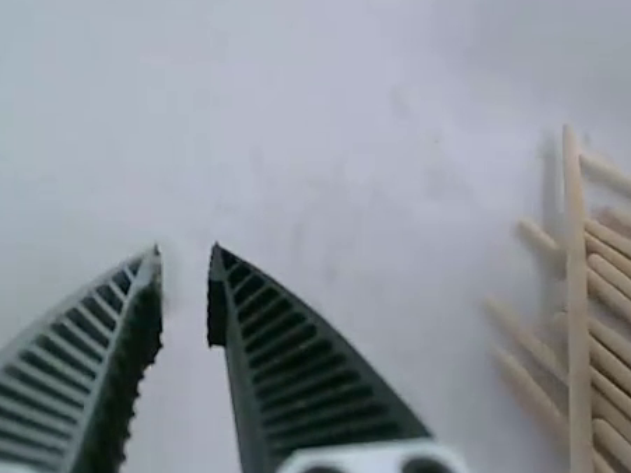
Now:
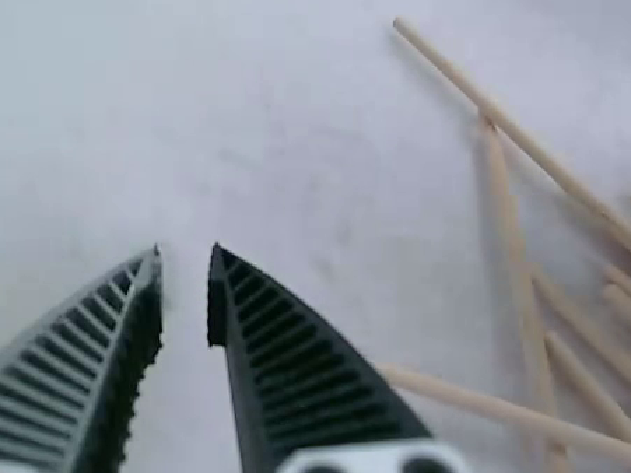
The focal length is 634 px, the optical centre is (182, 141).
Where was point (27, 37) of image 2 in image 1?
[47, 100]
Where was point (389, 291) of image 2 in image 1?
[374, 317]
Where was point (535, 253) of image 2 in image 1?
[499, 279]
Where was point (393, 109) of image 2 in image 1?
[373, 157]
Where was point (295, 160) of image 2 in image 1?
[289, 203]
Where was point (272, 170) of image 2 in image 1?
[268, 212]
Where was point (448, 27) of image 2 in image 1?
[417, 84]
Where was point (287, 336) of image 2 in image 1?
on the gripper
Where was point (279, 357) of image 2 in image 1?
on the gripper
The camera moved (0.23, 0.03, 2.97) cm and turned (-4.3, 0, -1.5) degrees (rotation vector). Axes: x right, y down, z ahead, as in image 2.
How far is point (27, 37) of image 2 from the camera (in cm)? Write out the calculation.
Match in image 1: (47, 100)
Lens distortion: small
Corrected for the turn = (47, 100) rotated by (4.3, 0, 1.5) degrees = (48, 48)
Disparity in x = 48 - 27 = 21 px
Pixels from centre = 48 - 182 = -134 px
Depth = (focal length × move right - pixels from centre × move ahead) / disparity = (634 × 0.23 - (-134) × 2.97) / 21 = (145.82 - (-397.98)) / 21 = 543.8 / 21 = 25.9 cm
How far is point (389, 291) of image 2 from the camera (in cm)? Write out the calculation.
Match in image 1: (374, 317)
Lens distortion: small
Corrected for the turn = (374, 317) rotated by (4.3, 0, 1.5) degrees = (367, 272)
Disparity in x = 367 - 389 = -22 px
Pixels from centre = 367 - 182 = 185 px
Depth = (focal length × move right - pixels from centre × move ahead) / disparity = (634 × 0.23 - 185 × 2.97) / (-22) = (145.82 - 549.45) / (-22) = -403.63 / (-22) = 18.3 cm
